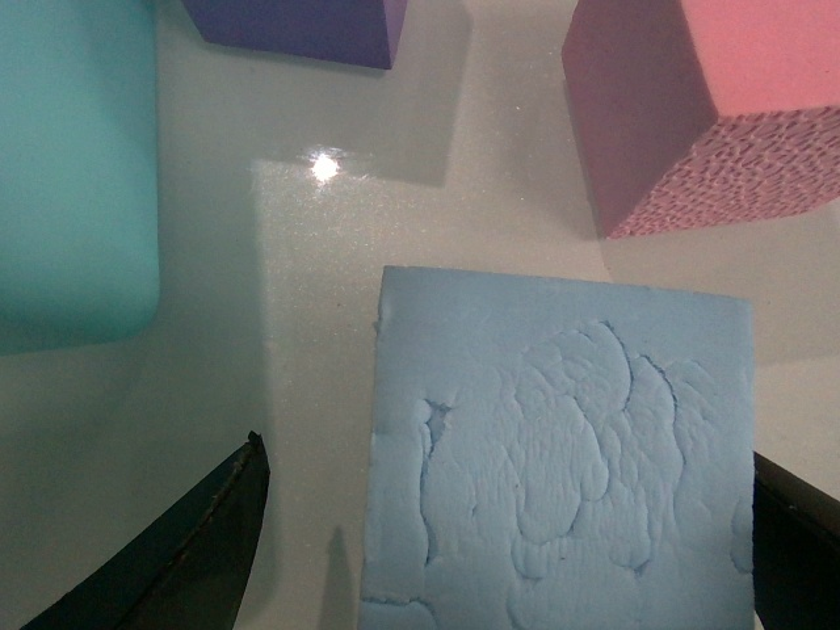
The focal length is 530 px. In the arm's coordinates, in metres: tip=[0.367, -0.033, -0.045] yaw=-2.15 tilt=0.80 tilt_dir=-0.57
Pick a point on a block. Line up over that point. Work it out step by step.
Block: pixel (561, 478)
Going straight down, the gripper lands at: (465, 433)
Error right in the image ≈ 0.011 m
Error up in the image ≈ -0.008 m
Image right, in the arm's axes = (cos(yaw), sin(yaw)) = (cos(-2.15), sin(-2.15)) = (-0.547, -0.837)
Image up, in the arm's axes = (-sin(yaw), cos(yaw)) = (0.837, -0.547)
Move = error right * image right + error up * image up = 0.011 * (-0.547, -0.837) + (-0.008) * (0.837, -0.547) = (-0.013, -0.005) m
Goal = tip + move = (0.367, -0.033) + (-0.013, -0.005) = (0.354, -0.038) m
Distance to move = sqrt((-0.013)^2 + (-0.005)^2) = 0.014 m
Lined up before moving (within 0.02 m)? 0.014 < 0.02, so yes
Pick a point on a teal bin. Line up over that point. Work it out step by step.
Teal bin: pixel (68, 202)
Going straight down, the gripper lands at: (465, 433)
Error right in the image ≈ -0.080 m
Error up in the image ≈ 0.041 m
Image right, in the arm's axes = (cos(yaw), sin(yaw)) = (cos(-2.15), sin(-2.15)) = (-0.547, -0.837)
Image up, in the arm's axes = (-sin(yaw), cos(yaw)) = (0.837, -0.547)
Move = error right * image right + error up * image up = -0.080 * (-0.547, -0.837) + 0.041 * (0.837, -0.547) = (0.078, 0.045) m
Goal = tip + move = (0.367, -0.033) + (0.078, 0.045) = (0.445, 0.012) m
Distance to move = sqrt(0.078^2 + 0.045^2) = 0.090 m
Lined up before moving (within 0.02 m)? 0.090 >= 0.02, so no
